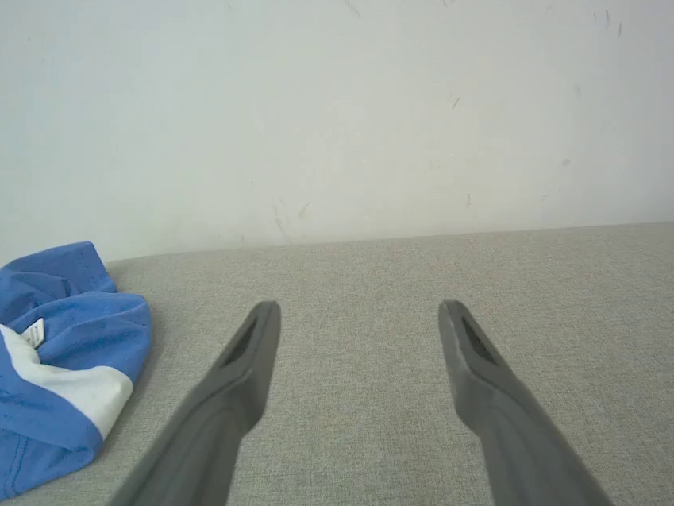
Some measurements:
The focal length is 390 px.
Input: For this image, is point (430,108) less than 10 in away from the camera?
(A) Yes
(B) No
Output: (B) No
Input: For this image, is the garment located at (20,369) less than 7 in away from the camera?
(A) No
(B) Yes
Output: (A) No
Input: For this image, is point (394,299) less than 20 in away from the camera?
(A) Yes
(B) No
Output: (A) Yes
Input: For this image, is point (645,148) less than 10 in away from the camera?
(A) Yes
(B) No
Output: (B) No
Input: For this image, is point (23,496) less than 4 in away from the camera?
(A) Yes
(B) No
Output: (B) No
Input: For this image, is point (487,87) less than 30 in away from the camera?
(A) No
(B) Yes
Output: (B) Yes
